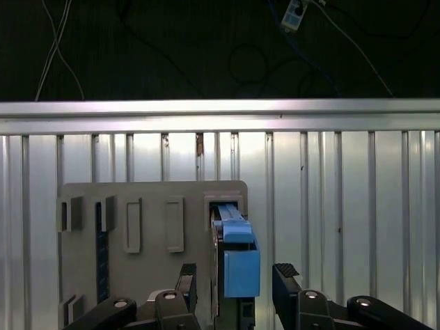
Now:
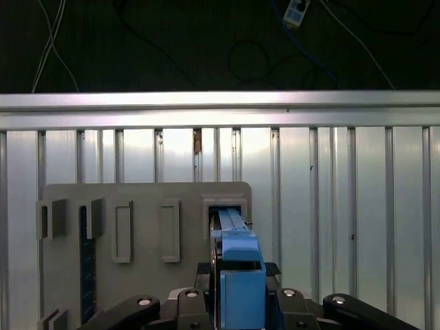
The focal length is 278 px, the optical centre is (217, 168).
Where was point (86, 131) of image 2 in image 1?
[100, 135]
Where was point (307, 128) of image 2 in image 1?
[298, 132]
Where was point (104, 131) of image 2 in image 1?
[116, 136]
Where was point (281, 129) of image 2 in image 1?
[275, 133]
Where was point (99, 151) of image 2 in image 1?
[111, 153]
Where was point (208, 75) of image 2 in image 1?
[208, 78]
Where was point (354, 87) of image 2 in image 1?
[350, 89]
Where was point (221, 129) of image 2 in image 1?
[220, 133]
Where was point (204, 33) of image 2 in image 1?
[204, 37]
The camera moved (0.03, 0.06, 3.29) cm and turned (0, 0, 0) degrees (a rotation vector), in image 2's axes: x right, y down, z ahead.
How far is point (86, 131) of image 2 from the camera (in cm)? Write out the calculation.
Match in image 1: (100, 135)
Lens distortion: small
With the camera's turn undone = (100, 135) rotated by (0, 0, 0) degrees = (100, 135)
Shift in x = 100 - 86 = 14 px
Pixels from centre = 100 - 217 = -117 px
Depth = (focal length * move right - pixels from centre * move ahead) / shift = (278 * 0.03 - (-117) * 3.29) / 14 = (8.34 - (-384.93)) / 14 = 393.27 / 14 = 28.1 cm
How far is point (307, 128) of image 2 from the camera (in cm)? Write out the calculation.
Match in image 1: (298, 132)
Lens distortion: small
With the camera's turn undone = (298, 132) rotated by (0, 0, 0) degrees = (298, 132)
Shift in x = 298 - 307 = -9 px, too small to triangulate
Depth ≈ 28.6 cm
